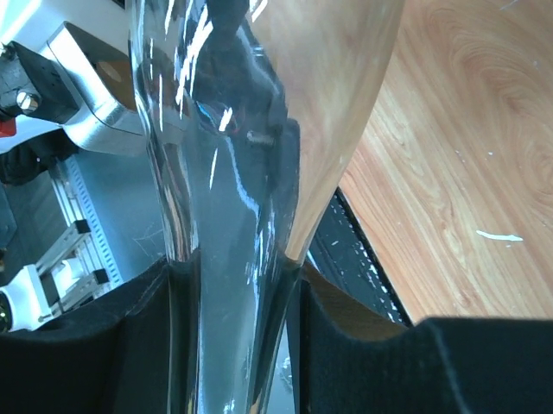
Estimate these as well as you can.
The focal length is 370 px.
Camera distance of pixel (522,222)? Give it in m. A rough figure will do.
0.33
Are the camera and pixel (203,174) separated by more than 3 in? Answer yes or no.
Yes
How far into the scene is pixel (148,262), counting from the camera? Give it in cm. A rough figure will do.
63
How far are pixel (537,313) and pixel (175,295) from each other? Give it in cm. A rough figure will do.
34
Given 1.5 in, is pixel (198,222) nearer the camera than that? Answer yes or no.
No
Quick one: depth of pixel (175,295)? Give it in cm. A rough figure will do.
11
